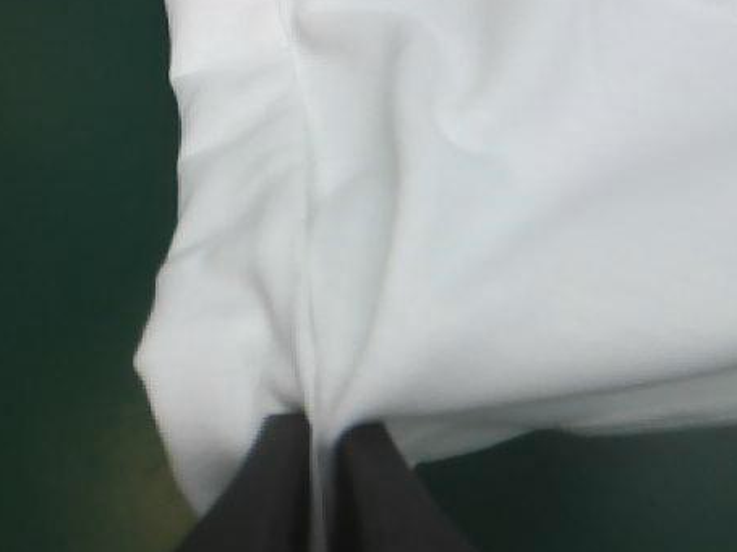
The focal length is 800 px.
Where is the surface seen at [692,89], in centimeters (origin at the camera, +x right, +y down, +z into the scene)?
(6.9, -4.0, 17.6)

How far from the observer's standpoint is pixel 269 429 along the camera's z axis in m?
0.108

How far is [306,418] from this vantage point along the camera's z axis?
0.373ft

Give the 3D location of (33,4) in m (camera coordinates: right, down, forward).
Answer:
(-0.115, -0.094, 0.269)

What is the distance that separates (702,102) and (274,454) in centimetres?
12.7

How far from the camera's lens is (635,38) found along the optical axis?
17.8 centimetres

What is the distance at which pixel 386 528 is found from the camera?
8.5 centimetres

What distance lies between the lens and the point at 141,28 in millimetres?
262

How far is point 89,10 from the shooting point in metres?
0.266

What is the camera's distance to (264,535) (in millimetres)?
83

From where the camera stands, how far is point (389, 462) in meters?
0.100

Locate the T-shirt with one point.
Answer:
(538, 156)
